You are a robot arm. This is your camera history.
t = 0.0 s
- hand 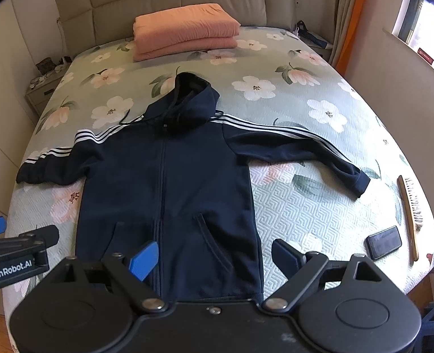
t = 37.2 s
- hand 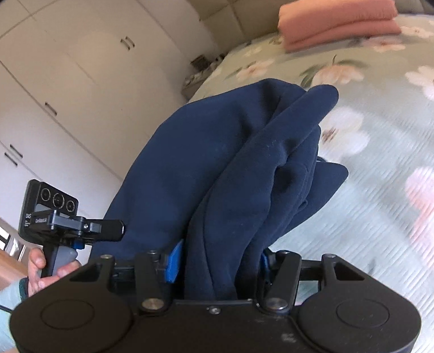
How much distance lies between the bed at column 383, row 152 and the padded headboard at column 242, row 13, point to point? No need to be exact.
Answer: 52 inches.
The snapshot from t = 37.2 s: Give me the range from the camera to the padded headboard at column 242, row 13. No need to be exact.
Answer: 42 inches.
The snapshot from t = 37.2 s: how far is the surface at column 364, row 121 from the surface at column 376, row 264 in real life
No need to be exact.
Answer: 10 inches.
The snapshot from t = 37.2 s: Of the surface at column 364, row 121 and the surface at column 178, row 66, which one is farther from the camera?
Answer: The surface at column 178, row 66.
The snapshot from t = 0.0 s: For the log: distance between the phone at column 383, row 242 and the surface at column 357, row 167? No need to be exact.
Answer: 10 inches.
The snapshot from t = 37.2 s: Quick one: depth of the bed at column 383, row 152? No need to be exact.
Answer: 10 inches.
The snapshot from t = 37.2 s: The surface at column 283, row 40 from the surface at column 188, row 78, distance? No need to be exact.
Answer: 45 inches.
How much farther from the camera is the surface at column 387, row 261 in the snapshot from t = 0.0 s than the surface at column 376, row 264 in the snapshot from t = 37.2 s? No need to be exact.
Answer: 11 inches.
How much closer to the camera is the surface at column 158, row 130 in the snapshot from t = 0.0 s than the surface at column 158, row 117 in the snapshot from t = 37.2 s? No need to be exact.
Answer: 44 inches.
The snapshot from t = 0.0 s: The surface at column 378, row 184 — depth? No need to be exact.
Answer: 24 inches.
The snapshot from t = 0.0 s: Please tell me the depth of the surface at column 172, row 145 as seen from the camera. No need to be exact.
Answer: 26 inches.
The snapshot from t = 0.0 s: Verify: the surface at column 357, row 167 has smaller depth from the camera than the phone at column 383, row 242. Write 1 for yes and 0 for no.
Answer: 0
